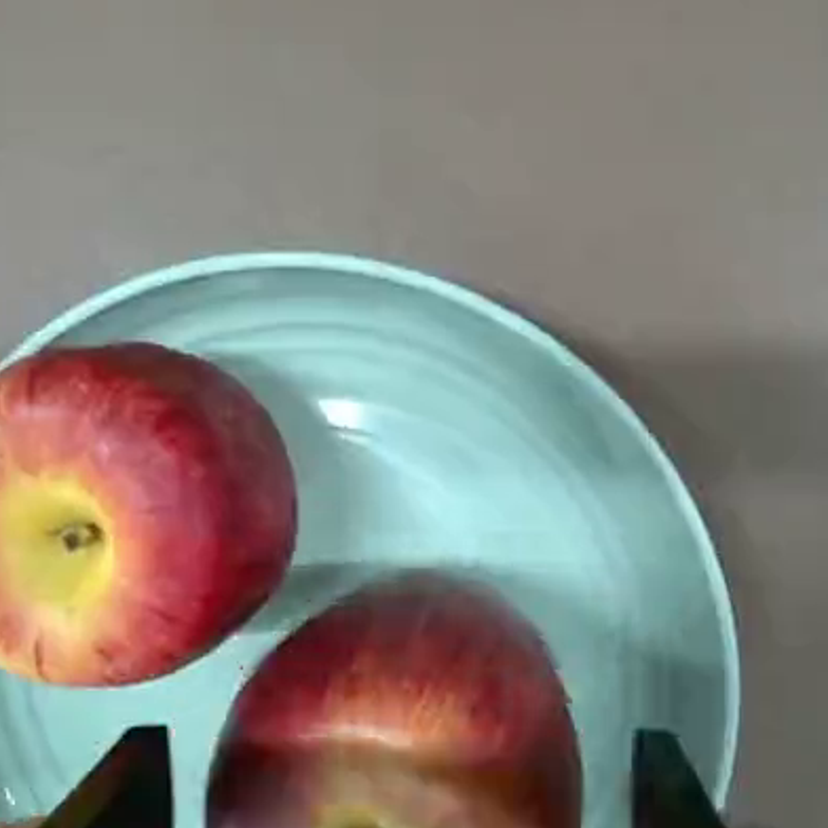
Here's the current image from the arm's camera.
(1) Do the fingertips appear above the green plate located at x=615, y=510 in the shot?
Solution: no
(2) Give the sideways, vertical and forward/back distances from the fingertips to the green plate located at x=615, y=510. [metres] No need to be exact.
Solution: 0.04 metres to the right, 0.04 metres up and 0.03 metres forward
